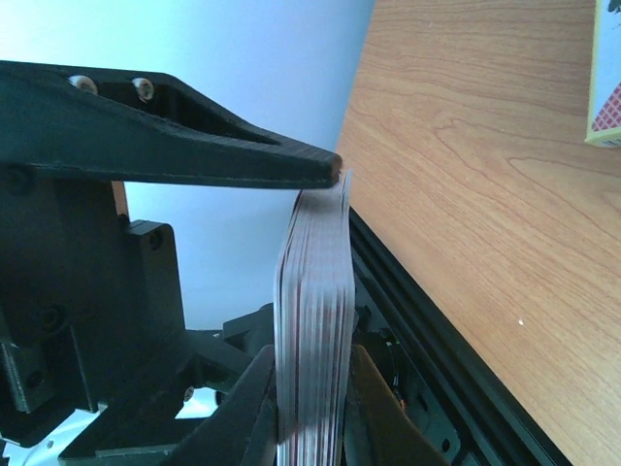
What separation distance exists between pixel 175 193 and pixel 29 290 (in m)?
0.46

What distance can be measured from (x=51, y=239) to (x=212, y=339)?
77 millimetres

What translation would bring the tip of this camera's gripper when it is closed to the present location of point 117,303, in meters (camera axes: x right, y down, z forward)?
(-0.067, -0.010, 0.033)

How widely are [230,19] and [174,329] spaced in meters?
0.41

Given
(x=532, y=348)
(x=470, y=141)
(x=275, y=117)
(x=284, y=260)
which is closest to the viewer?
(x=284, y=260)

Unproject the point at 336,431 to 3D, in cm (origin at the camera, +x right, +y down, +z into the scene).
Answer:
(0.5, 3.7, 7.0)

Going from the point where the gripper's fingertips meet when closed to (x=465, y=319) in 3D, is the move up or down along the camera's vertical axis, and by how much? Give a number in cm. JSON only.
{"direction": "down", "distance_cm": 2.9}

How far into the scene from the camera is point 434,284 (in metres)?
0.31

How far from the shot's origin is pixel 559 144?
212 millimetres

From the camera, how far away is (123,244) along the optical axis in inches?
5.09

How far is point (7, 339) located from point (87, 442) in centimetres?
3.9

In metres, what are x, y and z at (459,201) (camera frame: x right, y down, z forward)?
(0.111, -0.023, 0.285)

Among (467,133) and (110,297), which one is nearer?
(110,297)

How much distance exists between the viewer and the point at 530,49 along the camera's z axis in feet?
0.77

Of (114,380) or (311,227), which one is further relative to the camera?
(114,380)

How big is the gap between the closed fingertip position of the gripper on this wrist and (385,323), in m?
0.27

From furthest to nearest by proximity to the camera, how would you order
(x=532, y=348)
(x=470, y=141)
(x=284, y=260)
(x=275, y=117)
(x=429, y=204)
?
(x=275, y=117), (x=429, y=204), (x=470, y=141), (x=532, y=348), (x=284, y=260)

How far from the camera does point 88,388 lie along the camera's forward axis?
0.12 meters

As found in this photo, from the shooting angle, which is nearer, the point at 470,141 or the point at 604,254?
the point at 604,254

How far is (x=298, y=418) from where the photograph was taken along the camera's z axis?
6.8 centimetres

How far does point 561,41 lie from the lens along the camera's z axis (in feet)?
0.71

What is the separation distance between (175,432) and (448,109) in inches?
11.41

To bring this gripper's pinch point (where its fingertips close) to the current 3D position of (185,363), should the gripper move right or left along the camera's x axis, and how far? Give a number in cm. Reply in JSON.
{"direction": "left", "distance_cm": 4.9}

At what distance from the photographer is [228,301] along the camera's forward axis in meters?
0.66

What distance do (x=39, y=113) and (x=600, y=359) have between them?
0.789ft

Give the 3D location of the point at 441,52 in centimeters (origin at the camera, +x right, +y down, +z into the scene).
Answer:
(10.9, -15.1, 31.8)

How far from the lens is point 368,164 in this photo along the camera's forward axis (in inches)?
16.76
